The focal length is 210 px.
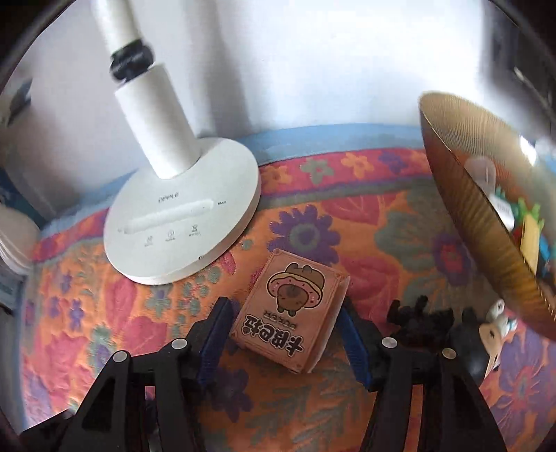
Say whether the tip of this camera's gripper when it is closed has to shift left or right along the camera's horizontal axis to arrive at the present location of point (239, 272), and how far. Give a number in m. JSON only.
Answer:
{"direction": "left", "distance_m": 0.027}

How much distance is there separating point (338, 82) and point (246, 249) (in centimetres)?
21.6

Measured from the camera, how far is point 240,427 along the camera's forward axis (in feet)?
0.281

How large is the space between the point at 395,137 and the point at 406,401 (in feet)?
0.793

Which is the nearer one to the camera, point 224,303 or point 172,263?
point 224,303

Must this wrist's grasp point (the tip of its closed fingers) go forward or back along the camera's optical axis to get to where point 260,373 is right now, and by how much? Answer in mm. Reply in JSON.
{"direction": "back", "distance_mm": 27}

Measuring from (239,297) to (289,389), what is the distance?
62 millimetres

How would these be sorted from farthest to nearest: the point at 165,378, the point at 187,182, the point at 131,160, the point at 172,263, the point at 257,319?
the point at 131,160 > the point at 187,182 > the point at 172,263 > the point at 257,319 > the point at 165,378

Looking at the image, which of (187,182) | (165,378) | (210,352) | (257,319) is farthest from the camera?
(187,182)

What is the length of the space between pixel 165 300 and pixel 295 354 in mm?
95

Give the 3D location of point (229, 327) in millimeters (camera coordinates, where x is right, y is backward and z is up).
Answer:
(-26, -103, -42)

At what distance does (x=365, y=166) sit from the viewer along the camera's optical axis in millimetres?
170

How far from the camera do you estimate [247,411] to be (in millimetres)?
91

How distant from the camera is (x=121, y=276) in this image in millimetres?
140

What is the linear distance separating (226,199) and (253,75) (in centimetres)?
15.1

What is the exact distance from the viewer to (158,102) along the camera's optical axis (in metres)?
0.112

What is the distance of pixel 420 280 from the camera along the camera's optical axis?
0.119 meters

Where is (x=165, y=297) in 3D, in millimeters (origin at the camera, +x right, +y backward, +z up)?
(-79, -129, -35)

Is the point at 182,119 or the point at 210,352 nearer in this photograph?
the point at 210,352

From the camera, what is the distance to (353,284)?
4.86 inches

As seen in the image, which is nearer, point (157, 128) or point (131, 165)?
point (157, 128)

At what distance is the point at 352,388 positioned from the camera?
93mm

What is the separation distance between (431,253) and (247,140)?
21.8 centimetres

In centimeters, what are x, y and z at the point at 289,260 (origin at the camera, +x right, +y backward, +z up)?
(0.5, -11.3, -0.7)

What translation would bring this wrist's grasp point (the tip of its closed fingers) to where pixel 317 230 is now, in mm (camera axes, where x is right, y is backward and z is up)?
(24, -16, 47)

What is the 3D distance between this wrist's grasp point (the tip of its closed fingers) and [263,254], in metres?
0.035

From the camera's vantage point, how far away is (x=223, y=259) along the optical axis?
0.140 meters
